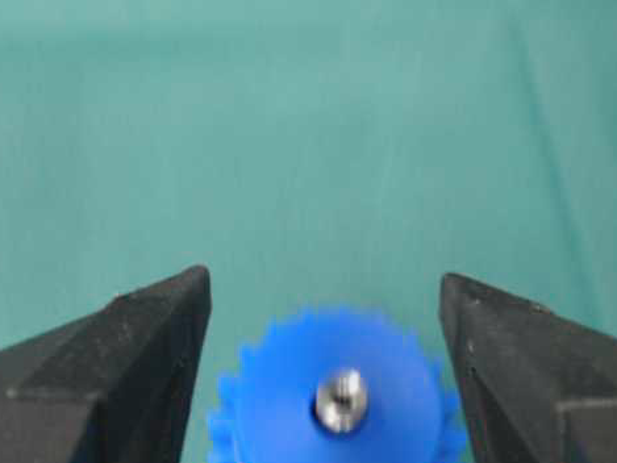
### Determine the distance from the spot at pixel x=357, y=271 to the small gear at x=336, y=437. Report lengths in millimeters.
78 mm

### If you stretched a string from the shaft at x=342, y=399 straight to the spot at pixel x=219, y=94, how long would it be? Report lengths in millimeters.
138 mm

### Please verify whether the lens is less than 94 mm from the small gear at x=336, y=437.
no

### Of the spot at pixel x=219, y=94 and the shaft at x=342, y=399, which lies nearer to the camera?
the shaft at x=342, y=399

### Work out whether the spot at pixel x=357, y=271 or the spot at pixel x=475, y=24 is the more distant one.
the spot at pixel x=475, y=24

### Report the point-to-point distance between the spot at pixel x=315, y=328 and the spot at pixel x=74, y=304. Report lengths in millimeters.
88 mm

